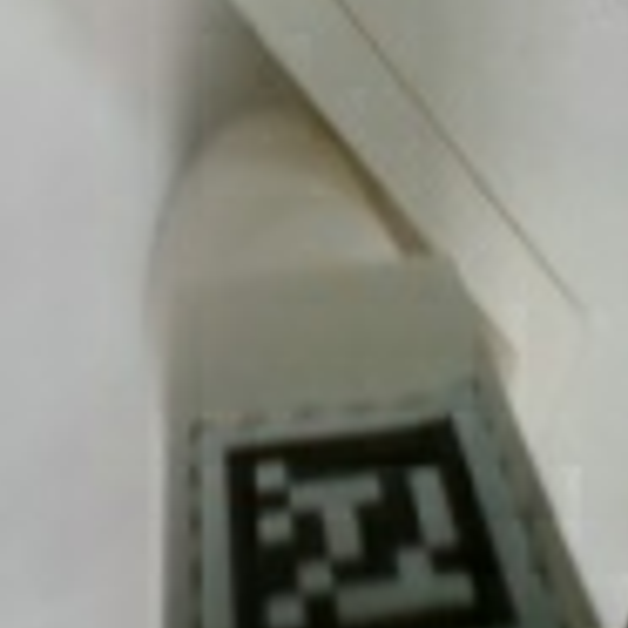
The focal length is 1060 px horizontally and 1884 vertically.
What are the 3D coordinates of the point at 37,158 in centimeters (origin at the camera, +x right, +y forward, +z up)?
(-3.6, 13.9, 1.1)

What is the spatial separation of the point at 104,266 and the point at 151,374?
1.1 cm

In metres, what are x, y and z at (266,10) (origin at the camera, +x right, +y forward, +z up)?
(-0.005, 0.117, 0.019)

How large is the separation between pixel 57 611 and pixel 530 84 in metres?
0.078

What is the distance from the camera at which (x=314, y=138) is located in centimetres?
14.2

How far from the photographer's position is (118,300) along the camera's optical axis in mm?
146

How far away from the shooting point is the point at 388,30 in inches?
4.71

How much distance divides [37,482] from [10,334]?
0.042 ft

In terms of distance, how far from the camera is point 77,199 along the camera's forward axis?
142 millimetres

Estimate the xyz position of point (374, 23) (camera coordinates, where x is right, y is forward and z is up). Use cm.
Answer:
(0.7, 11.9, 1.8)

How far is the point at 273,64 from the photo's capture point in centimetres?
14.5

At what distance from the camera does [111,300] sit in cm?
14.5

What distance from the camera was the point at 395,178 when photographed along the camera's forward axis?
124 mm

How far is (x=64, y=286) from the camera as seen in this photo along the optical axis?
0.470 feet

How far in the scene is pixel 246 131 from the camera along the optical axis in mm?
144
